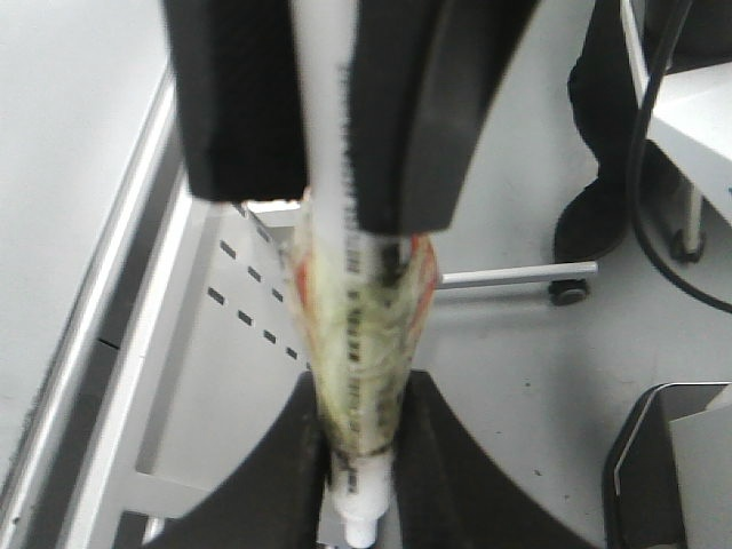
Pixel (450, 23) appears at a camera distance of 6.0 cm.
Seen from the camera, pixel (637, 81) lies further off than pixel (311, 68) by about 27.6 cm.
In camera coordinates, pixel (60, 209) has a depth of 29.2 cm.
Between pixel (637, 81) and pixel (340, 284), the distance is 32.6 cm.
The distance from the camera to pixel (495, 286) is 111.9 cm.
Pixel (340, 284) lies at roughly 8.0 cm from the camera.
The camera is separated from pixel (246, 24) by 6.3 cm.
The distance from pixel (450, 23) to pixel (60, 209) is 28.5 cm.
